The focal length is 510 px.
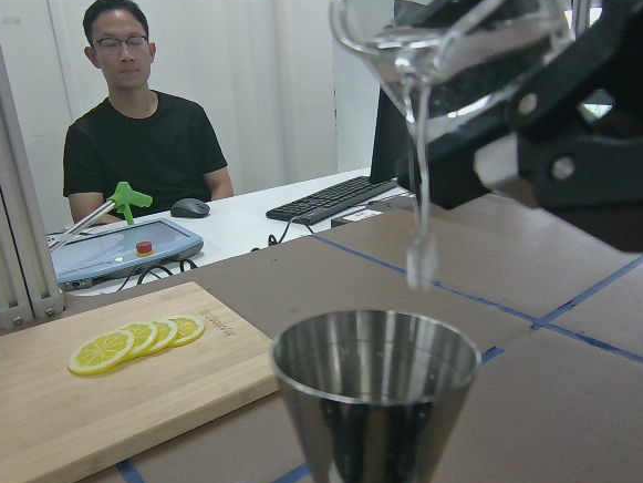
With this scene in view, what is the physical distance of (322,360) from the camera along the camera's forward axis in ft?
0.535

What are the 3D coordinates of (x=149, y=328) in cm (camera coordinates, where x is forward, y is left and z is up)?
(49.2, 16.4, -8.3)

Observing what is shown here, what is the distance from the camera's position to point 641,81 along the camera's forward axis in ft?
0.355

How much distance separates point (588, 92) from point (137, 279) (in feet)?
3.071

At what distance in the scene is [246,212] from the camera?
1350 mm

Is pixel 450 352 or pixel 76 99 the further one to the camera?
pixel 76 99

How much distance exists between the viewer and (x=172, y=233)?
110.7 cm

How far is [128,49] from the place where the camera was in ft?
4.893

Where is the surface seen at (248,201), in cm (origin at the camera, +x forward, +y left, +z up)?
(146.0, 20.6, 11.4)

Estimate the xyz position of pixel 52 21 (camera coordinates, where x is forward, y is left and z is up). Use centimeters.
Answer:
(217.6, 112.3, 91.8)

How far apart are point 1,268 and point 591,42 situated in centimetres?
58.7

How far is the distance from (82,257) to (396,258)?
0.628 m

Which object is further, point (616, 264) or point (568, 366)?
point (616, 264)

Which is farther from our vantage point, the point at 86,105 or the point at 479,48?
the point at 86,105

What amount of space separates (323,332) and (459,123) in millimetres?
82

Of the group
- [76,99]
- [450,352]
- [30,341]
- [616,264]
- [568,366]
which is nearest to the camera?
[450,352]

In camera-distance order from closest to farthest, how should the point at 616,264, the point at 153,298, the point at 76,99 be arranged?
1. the point at 153,298
2. the point at 616,264
3. the point at 76,99

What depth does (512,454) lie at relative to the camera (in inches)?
13.94

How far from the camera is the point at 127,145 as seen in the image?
5.248 ft

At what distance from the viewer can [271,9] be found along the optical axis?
2.450 m

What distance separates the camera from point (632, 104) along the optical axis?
0.111 meters

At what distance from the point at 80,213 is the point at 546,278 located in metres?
1.366
